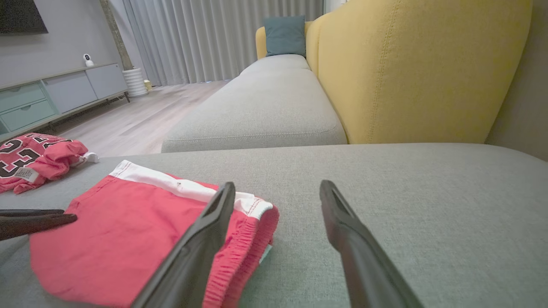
Prompt: How far would I have to move to get from the shorts at (119, 231) to the yellow backrest at (420, 72) in a straight line (cm)? Use a full sentence.
Response: The vector from the shorts at (119, 231) to the yellow backrest at (420, 72) has a length of 56.2 centimeters.

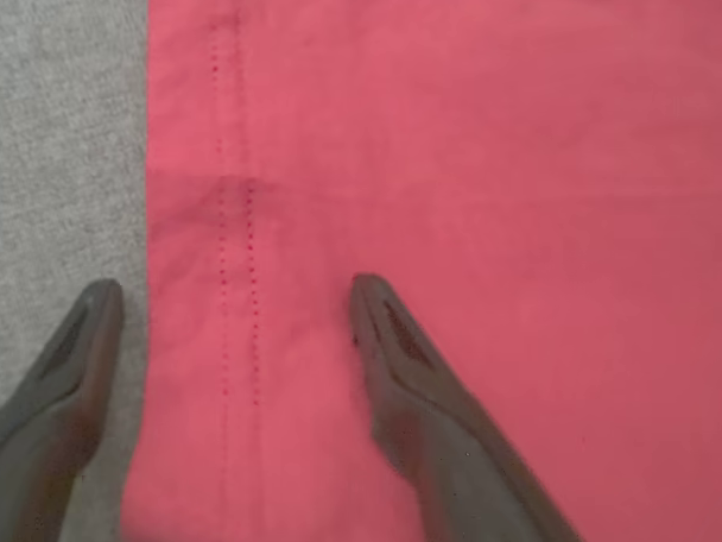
Prompt: How far would I have to move to get from the shorts at (543, 207) to the surface at (253, 35) in a straight line (cm)? Use a full sentence.
Response: The vector from the shorts at (543, 207) to the surface at (253, 35) has a length of 6.4 centimeters.

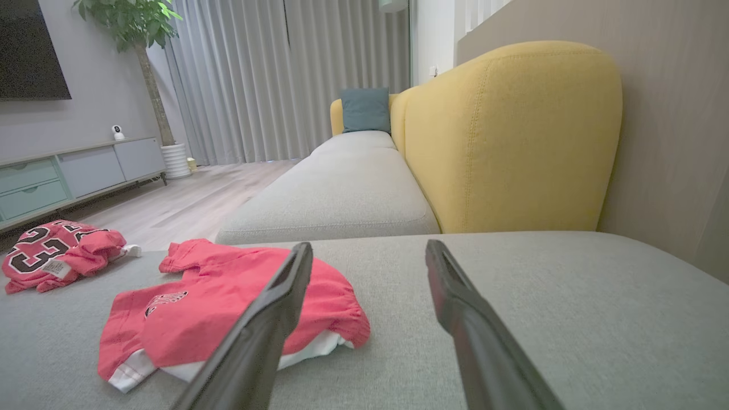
Prompt: How far would I have to move to get from the yellow backrest at (512, 137) to the surface at (434, 227) in a straight line (cm)? Use a full sentence.
Response: The vector from the yellow backrest at (512, 137) to the surface at (434, 227) has a length of 25.9 centimeters.

